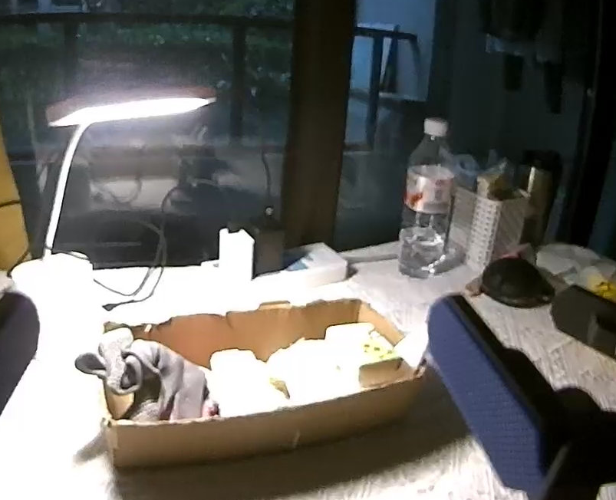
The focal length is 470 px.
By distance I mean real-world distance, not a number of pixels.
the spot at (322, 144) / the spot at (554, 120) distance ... 817 mm.
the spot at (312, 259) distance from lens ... 648 mm.
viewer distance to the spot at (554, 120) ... 1139 mm.
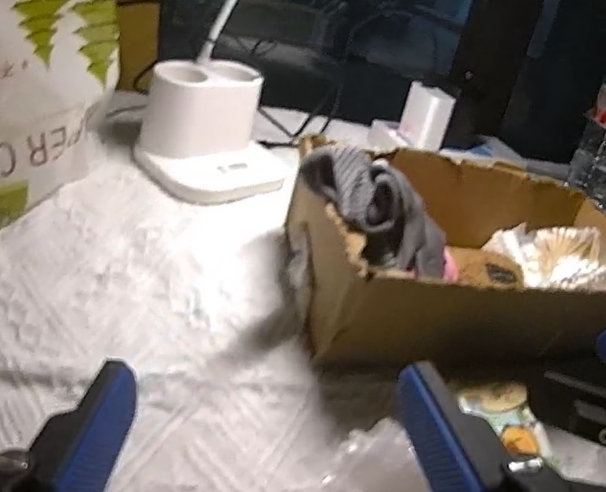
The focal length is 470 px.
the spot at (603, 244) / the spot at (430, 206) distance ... 141 mm.
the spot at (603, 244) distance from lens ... 301 mm.
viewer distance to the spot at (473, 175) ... 315 mm.
